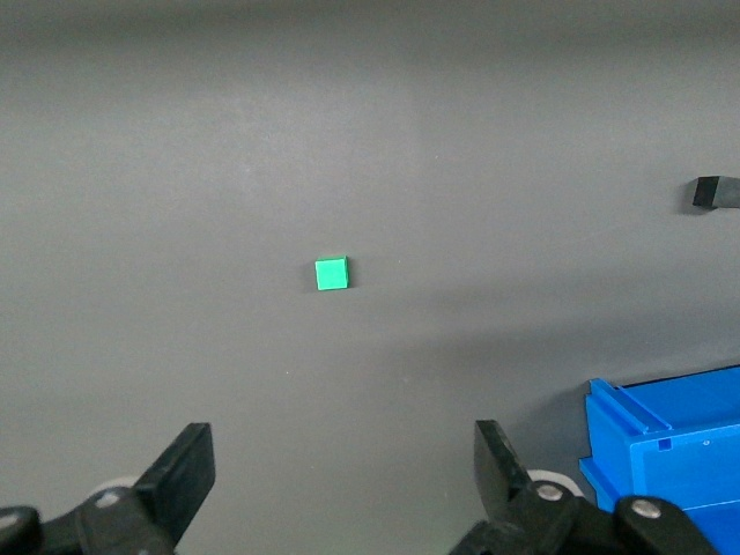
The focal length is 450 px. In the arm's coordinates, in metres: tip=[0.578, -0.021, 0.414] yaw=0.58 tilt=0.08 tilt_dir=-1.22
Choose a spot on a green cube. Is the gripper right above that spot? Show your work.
Green cube: pixel (332, 271)
Spot straight below the gripper: (371, 278)
Gap right in the picture: about -0.047 m
Gap up in the picture: about 0.014 m
Picture right, in the arm's axes = (cos(yaw), sin(yaw)) = (cos(0.58), sin(0.58)) = (0.836, 0.548)
Picture up, in the arm's axes = (-sin(yaw), cos(yaw)) = (-0.548, 0.836)
Move = gap right * picture right + gap up * picture up = -0.047 * (0.836, 0.548) + 0.014 * (-0.548, 0.836) = (-0.047, -0.014) m
Goal = tip + move = (0.578, -0.021) + (-0.047, -0.014) = (0.531, -0.035) m
Length of the move = sqrt((-0.047)^2 + (-0.014)^2) = 0.049 m
Lined up (within 0.02 m)? 0.049 >= 0.02, so no
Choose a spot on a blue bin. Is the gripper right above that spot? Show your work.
Blue bin: pixel (664, 436)
Spot straight below the gripper: (371, 278)
Gap right in the picture: about 0.297 m
Gap up in the picture: about -0.145 m
Picture right, in the arm's axes = (cos(yaw), sin(yaw)) = (cos(0.58), sin(0.58)) = (0.836, 0.548)
Picture up, in the arm's axes = (-sin(yaw), cos(yaw)) = (-0.548, 0.836)
Move = gap right * picture right + gap up * picture up = 0.297 * (0.836, 0.548) + (-0.145) * (-0.548, 0.836) = (0.328, 0.042) m
Goal = tip + move = (0.578, -0.021) + (0.328, 0.042) = (0.906, 0.021) m
Length of the move = sqrt(0.328^2 + 0.042^2) = 0.331 m
Lined up (within 0.02 m)? 0.331 >= 0.02, so no
